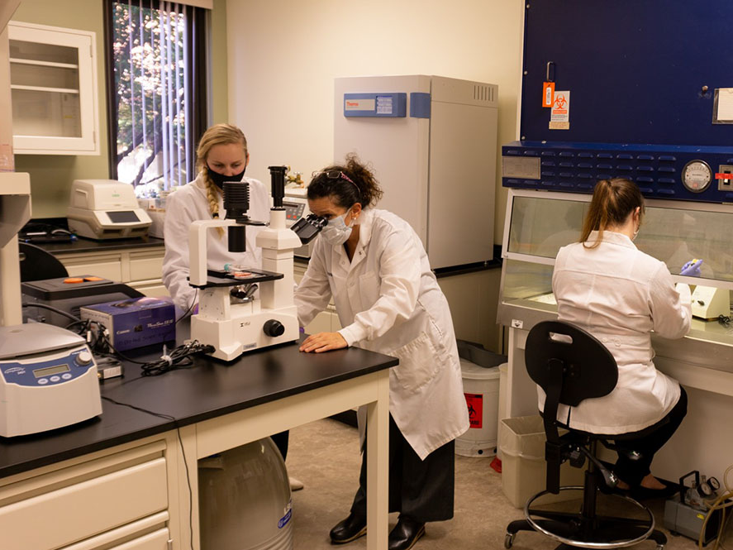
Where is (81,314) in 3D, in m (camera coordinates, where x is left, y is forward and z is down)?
(0.82, 2.17, 0.11)

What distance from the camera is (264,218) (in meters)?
3.00

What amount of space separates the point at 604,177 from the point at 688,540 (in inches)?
53.1

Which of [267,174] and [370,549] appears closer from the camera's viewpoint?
[370,549]

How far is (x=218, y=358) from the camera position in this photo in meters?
2.03

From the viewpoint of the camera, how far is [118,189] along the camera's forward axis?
4302mm

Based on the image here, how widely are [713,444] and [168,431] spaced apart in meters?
2.14

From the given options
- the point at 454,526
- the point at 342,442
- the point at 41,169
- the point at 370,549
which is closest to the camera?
the point at 370,549

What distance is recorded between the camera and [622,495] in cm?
286

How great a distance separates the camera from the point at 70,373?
5.08 ft

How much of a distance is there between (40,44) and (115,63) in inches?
23.4

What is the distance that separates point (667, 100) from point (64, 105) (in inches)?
128

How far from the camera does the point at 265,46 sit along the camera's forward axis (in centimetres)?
490

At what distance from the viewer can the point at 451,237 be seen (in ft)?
11.9

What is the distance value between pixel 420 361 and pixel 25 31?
294cm

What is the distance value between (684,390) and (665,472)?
501 millimetres

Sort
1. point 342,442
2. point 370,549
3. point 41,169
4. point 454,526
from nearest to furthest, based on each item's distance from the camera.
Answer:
point 370,549 → point 454,526 → point 342,442 → point 41,169

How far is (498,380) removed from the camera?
3.38 m

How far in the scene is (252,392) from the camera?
70.8 inches

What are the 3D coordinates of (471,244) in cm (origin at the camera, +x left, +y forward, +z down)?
(-52, 373, -15)

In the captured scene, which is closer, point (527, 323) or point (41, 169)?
point (527, 323)

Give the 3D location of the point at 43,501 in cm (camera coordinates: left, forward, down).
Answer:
(61, 144, 43)

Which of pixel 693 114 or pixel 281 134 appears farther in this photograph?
pixel 281 134
